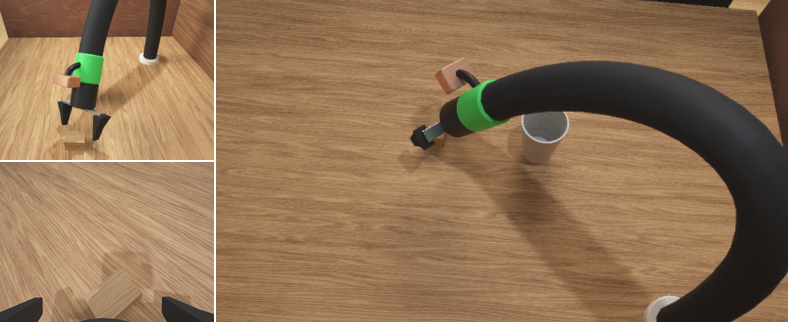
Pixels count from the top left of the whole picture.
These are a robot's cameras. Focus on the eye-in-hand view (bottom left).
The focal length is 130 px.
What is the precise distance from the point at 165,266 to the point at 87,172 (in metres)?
0.264

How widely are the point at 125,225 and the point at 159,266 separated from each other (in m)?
0.082

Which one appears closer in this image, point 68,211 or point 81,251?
point 81,251

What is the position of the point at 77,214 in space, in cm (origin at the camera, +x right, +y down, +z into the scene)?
(-5.6, -5.3, 24.8)

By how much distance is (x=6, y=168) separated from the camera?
421 millimetres

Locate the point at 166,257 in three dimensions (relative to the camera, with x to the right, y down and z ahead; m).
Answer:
(0.079, 0.021, 0.172)

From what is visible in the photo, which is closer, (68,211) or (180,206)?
(180,206)

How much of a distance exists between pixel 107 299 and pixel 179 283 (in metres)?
0.089

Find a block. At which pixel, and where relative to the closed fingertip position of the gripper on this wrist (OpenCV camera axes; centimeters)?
(113, 296), offset (1.0, -0.2, 1.5)

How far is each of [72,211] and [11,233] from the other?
14.0 cm

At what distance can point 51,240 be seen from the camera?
0.234 meters

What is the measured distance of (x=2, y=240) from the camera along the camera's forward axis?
0.266 metres

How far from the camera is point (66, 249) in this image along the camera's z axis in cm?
21.6

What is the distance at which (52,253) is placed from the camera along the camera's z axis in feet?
0.723

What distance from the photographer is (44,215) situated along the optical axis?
26.9 centimetres

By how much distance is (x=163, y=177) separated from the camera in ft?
0.779

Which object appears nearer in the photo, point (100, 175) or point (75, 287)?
point (75, 287)

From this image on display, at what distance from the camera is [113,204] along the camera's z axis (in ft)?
0.779
